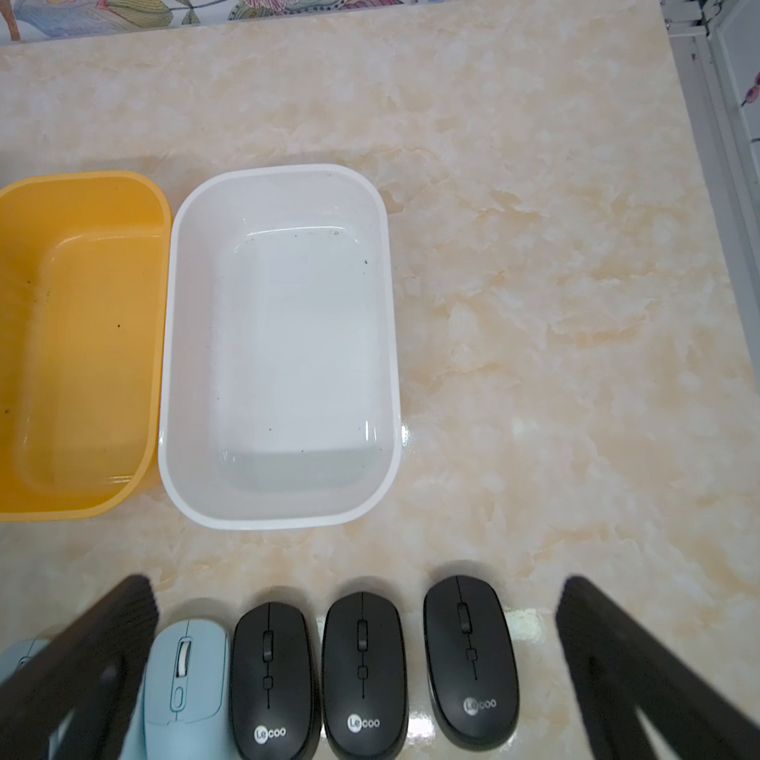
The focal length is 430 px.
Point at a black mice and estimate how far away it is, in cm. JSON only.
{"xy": [363, 631], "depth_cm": 29.1}
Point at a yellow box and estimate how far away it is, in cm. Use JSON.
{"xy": [47, 405], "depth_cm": 36.2}
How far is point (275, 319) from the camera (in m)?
0.367
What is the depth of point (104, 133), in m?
0.425
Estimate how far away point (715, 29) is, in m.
0.456
